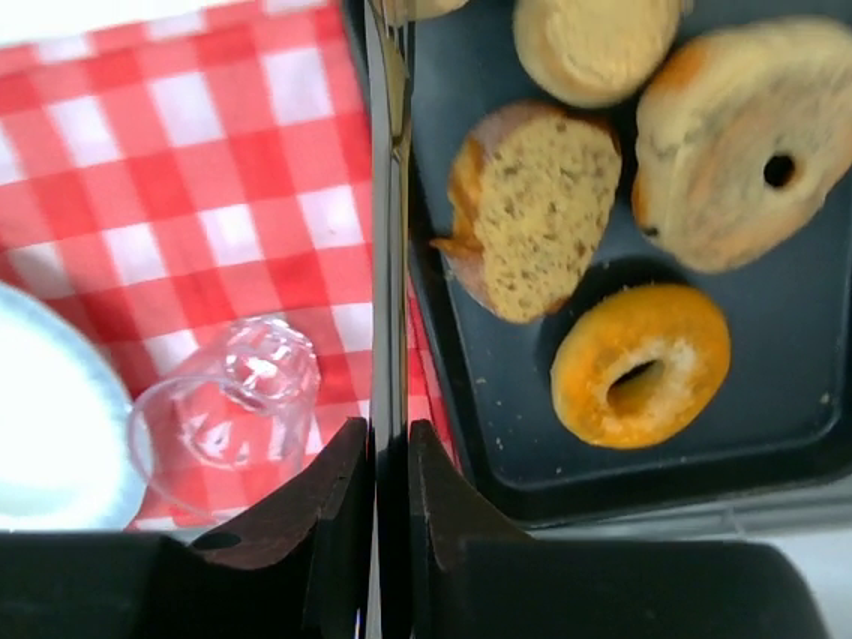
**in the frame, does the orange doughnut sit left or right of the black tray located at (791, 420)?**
left

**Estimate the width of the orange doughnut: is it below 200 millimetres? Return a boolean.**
True

